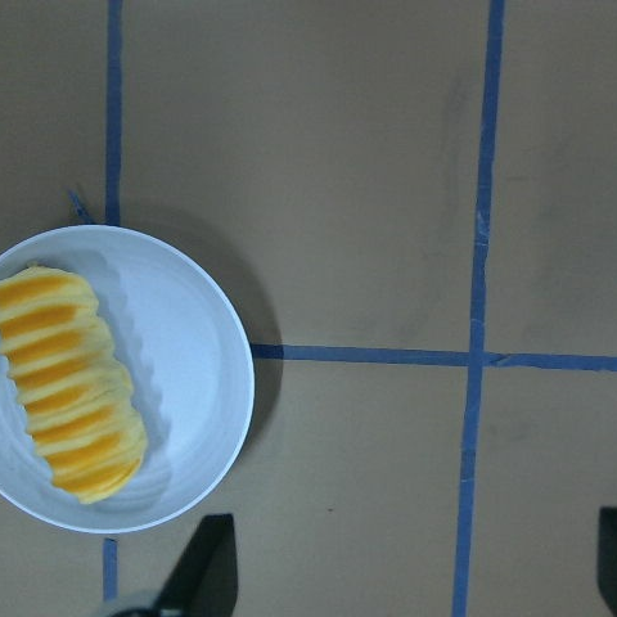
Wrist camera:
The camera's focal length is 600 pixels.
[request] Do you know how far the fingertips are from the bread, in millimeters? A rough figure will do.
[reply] My estimate: 282 mm.
